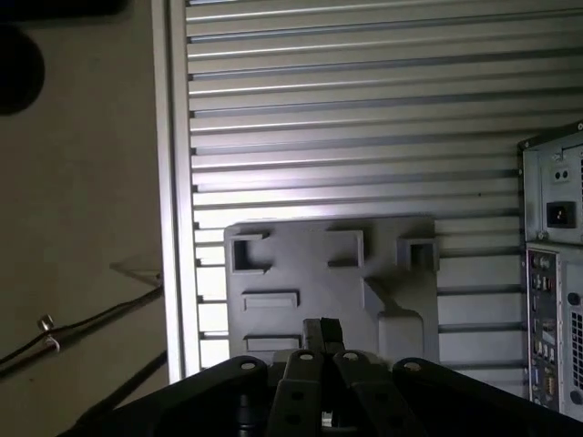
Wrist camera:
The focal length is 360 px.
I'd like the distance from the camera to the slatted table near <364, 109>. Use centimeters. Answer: I'd say 37 centimeters.
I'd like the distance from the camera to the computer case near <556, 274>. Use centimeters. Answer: I'd say 31 centimeters.
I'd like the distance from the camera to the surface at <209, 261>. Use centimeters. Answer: I'd say 39 centimeters.
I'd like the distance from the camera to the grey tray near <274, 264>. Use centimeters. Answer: I'd say 37 centimeters.
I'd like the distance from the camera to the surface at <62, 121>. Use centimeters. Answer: I'd say 120 centimeters.
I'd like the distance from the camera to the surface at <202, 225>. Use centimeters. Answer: I'd say 39 centimeters.
